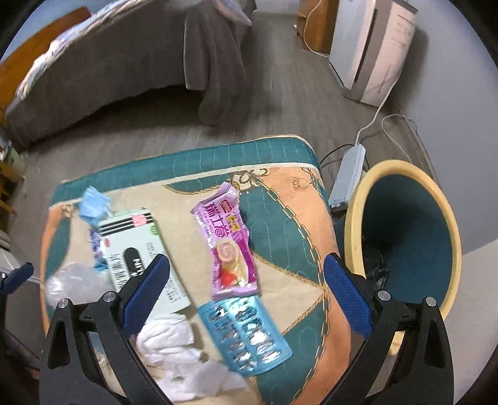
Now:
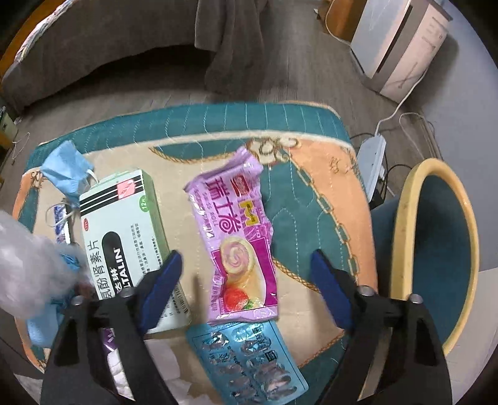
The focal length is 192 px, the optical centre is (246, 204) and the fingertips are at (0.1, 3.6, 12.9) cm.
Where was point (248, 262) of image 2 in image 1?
[235, 255]
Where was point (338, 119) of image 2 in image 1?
[303, 144]
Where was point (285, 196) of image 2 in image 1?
[259, 210]
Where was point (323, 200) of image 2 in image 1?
[288, 209]
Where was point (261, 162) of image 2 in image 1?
[240, 189]
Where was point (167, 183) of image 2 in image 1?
[179, 209]
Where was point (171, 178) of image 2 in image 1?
[181, 206]
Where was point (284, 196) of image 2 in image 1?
[258, 210]
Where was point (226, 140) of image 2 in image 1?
[216, 175]
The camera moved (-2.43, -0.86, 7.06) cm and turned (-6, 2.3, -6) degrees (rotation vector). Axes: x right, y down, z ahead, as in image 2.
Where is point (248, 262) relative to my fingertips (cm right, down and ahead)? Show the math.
Same point in image 1: (235, 255)
Lens distortion: small
Without the rotation = (235, 255) rotated by (6, -2.3, 6) degrees = (223, 232)
Disparity in y = 232 − 262 = -30 px
Pixels from centre = 232 − 204 = 28 px
Depth = (focal length × move down − pixels from centre × move ahead) ÷ disparity = (192 × (-0.86) − 28 × 7.06) ÷ (-30) = (-165.12 − 197.68) ÷ (-30) = -362.8 ÷ (-30) = 12.1 cm
Right of the camera = (x − centre x) × depth ÷ focal length = (248 − 246) × 12.1 ÷ 192 = 0.1 cm
Down from the camera = (y − centre y) × depth ÷ focal length = (262 − 204) × 12.1 ÷ 192 = 3.7 cm
Offset = (right, down, depth) − fingertips = (0.1, 3.7, 12.1) − (0.1, 3.6, 12.9) = (0.0, 0.1, -0.8) cm
Would the fingertips close on that exact spot? yes
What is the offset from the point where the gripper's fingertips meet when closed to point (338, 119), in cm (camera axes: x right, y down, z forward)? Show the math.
Same point in image 1: (303, 144)
Lens distortion: too large to triangulate
Depth by eye ≈ 18.5 cm
Right of the camera ≈ 10.4 cm
Down from the camera ≈ -9.6 cm
Offset = (right, down, depth) − fingertips = (10.4, -9.6, 18.5) − (0.1, 3.6, 12.9) = (10.3, -13.2, 5.6) cm
Would the fingertips close on that exact spot? no
